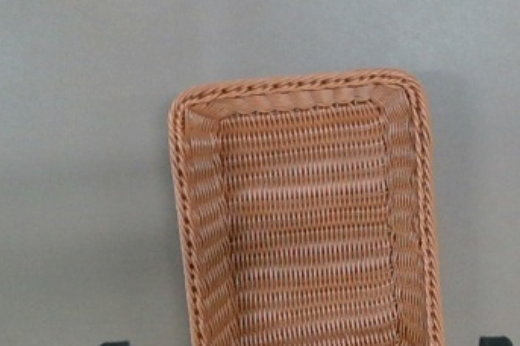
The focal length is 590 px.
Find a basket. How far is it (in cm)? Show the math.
Pixel: (303, 179)
Endpoints: (186, 259), (435, 235)
Apparent size = sqrt((435 - 186)^2 + (259 - 235)^2) = 250 px
Actual size: about 24.1 cm
Distance = focal length * actual size / apparent size = 590 * 24.1 / 250 = 56.9 cm
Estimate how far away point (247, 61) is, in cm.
60.5
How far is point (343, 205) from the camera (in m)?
0.618
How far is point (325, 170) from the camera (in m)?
0.614
